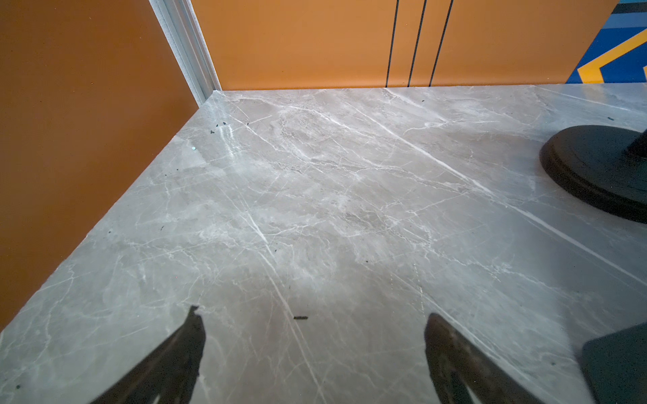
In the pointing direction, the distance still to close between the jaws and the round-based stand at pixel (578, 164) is 134 mm.
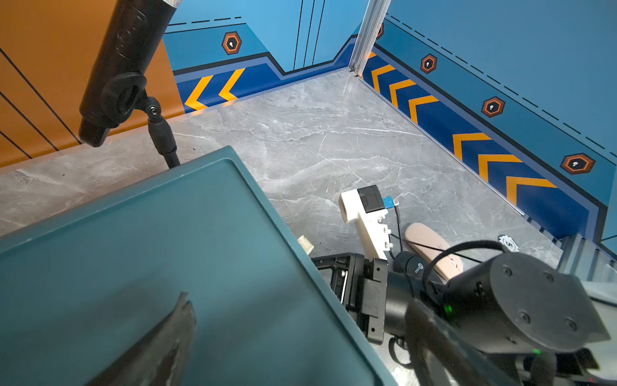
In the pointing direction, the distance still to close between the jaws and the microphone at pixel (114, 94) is 148 mm.
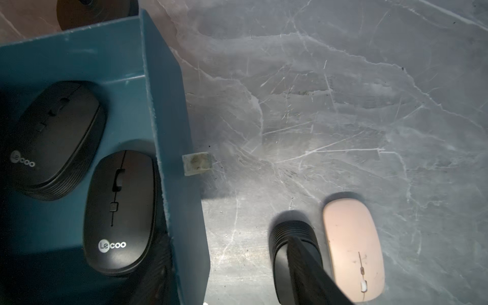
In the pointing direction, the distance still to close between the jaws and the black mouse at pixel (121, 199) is 38 mm.
